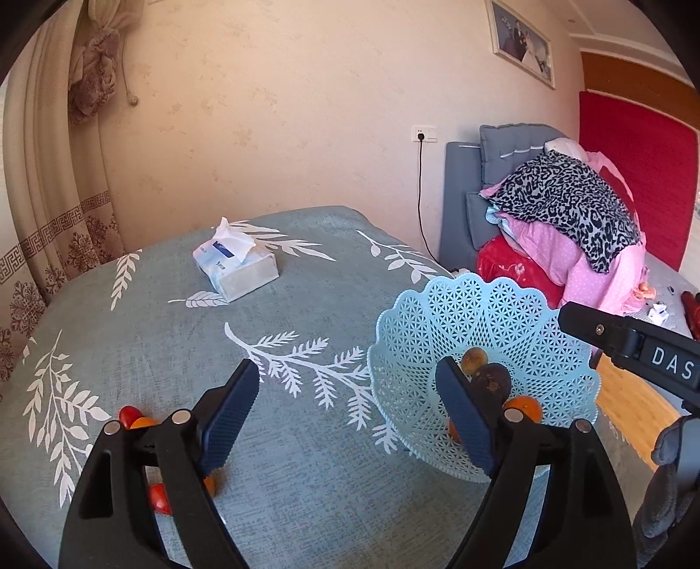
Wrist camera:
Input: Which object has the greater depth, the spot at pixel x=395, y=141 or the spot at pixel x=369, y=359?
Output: the spot at pixel x=395, y=141
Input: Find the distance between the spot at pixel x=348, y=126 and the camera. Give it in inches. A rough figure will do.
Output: 42 inches
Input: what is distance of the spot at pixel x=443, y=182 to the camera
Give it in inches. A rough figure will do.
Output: 56 inches
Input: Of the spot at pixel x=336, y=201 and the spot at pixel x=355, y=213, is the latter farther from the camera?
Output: no
